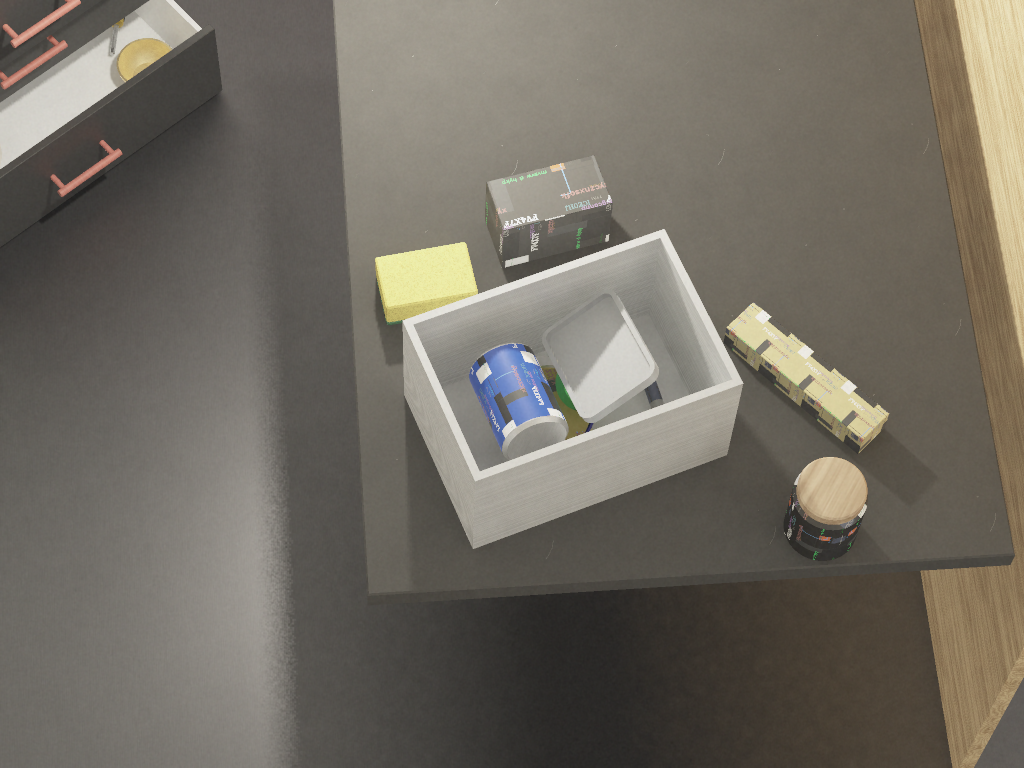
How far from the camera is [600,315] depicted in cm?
280.5

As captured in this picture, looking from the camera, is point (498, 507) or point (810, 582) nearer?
point (498, 507)

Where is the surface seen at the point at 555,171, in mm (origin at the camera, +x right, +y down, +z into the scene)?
(49, -237, 2934)

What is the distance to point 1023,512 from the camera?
3.014 meters

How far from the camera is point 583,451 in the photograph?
2.704m

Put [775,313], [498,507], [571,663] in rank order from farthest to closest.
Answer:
1. [571,663]
2. [775,313]
3. [498,507]

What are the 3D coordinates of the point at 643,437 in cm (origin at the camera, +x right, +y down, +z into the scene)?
(13.7, 5.6, 273.6)

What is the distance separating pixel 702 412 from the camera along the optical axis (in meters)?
2.741

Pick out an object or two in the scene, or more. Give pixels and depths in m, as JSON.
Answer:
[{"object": "box", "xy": [548, 211], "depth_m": 2.909}, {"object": "jar", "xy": [826, 509], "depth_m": 2.725}]

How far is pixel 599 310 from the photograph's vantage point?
281.0cm

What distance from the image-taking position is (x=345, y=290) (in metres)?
3.770

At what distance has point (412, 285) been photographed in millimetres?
2911

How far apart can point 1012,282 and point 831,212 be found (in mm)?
221

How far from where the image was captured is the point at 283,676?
3497mm

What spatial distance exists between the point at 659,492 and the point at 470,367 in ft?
0.815

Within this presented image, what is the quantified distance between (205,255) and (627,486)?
3.779ft

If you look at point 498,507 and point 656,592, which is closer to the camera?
point 498,507

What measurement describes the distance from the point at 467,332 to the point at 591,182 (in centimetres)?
25.0
